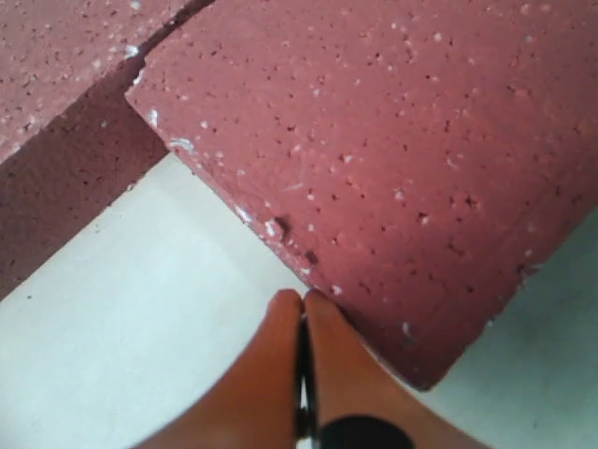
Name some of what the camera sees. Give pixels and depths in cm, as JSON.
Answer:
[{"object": "pale table", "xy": [132, 319], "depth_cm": 16.1}, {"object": "red brick", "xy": [392, 140], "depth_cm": 11.9}]

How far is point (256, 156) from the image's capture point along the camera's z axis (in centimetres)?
12.4

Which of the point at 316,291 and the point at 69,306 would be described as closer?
the point at 316,291

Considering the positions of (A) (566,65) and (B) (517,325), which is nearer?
(A) (566,65)

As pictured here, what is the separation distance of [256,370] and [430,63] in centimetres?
9.2

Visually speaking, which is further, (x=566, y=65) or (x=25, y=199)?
(x=25, y=199)

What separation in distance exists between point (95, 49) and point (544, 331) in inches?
6.49

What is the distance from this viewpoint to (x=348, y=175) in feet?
0.387

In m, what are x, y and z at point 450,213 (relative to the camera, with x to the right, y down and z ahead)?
(0.037, 0.002, 0.110)

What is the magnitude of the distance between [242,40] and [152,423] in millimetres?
122

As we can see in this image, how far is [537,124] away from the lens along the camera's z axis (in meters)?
0.114

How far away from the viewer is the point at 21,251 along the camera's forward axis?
0.161 metres

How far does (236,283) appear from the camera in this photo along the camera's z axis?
0.162m

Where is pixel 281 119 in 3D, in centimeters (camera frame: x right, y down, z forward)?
(-0.4, -2.3, 12.7)

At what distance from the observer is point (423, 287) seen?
0.106 meters

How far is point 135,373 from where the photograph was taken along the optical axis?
153 millimetres

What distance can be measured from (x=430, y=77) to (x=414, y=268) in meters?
0.053

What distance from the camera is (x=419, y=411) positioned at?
0.067m
